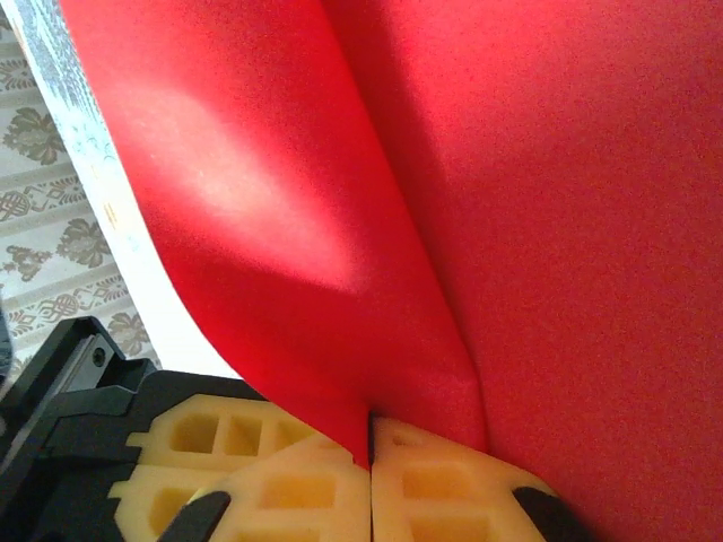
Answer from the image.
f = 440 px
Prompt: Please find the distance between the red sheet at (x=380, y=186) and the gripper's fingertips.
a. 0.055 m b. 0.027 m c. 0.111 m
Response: a

